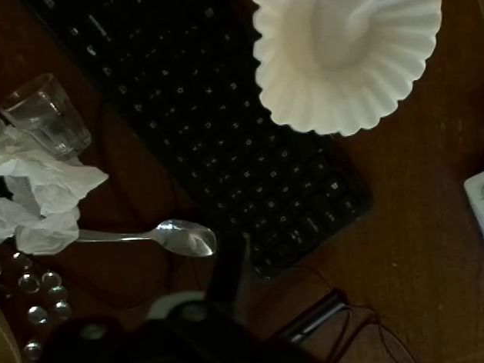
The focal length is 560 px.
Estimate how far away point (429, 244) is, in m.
0.577
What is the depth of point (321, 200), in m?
0.531
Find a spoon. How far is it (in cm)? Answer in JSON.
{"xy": [184, 237], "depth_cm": 54.3}
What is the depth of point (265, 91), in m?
0.456
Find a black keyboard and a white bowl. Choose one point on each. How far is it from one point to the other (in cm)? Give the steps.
Black keyboard: at (164, 65), depth ≈ 47.0 cm
White bowl: at (345, 31), depth ≈ 48.3 cm
Gap across the image ≈ 15.6 cm
Depth gap = 48.3 − 47.0 = 1.3 cm
Distance = √(gap across the image² + depth gap²) = √(15.6² + 1.3²) = 15.7 cm
